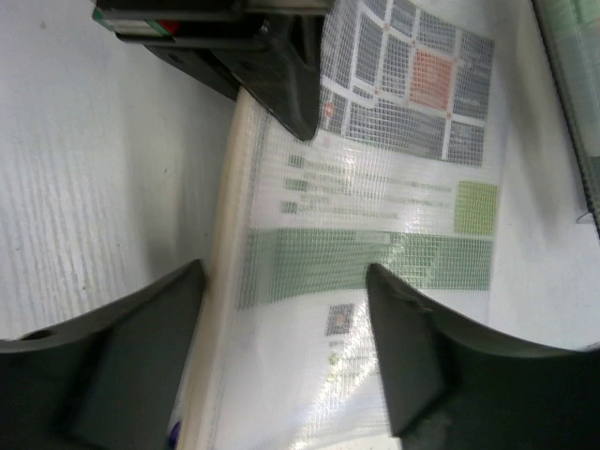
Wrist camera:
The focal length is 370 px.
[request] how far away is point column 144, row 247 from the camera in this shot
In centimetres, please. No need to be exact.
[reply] 19
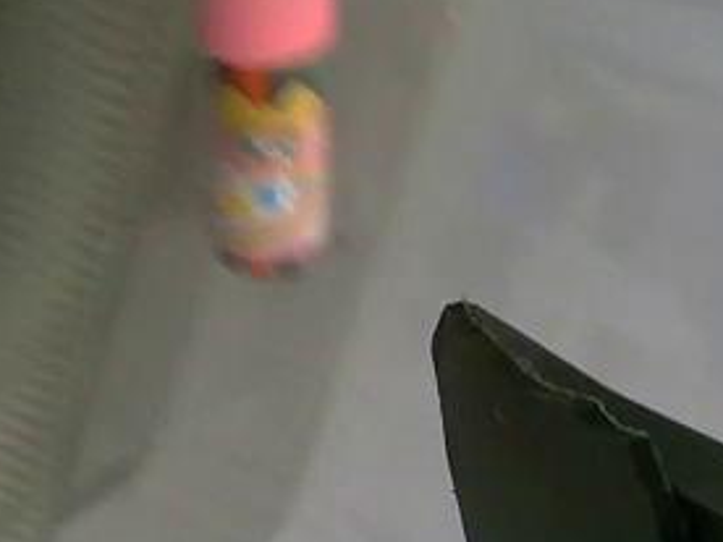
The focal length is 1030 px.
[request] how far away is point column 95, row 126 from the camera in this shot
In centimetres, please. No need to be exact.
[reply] 23
